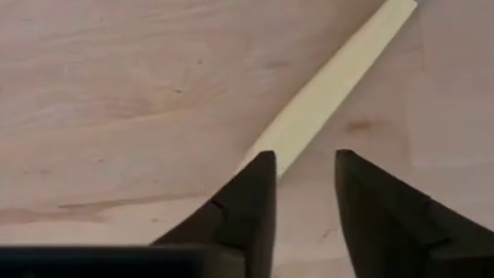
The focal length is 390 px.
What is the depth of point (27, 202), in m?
0.238
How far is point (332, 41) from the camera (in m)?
0.174
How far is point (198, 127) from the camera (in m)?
0.201
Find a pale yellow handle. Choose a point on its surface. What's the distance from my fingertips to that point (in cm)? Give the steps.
Where the fingertips would meet: pixel (304, 164), depth: about 10.9 cm
Pale yellow handle: pixel (301, 120), depth: about 17.7 cm
Forward = object depth - fingertip depth = 17.7 - 10.9 = 6.8 cm
Right of the fingertips: about 0.5 cm
Down from the fingertips: about -0.8 cm
Distance = sqrt(forward^2 + right^2 + down^2) = sqrt(6.8^2 + 0.5^2 + (-0.8)^2) = 6.9 cm
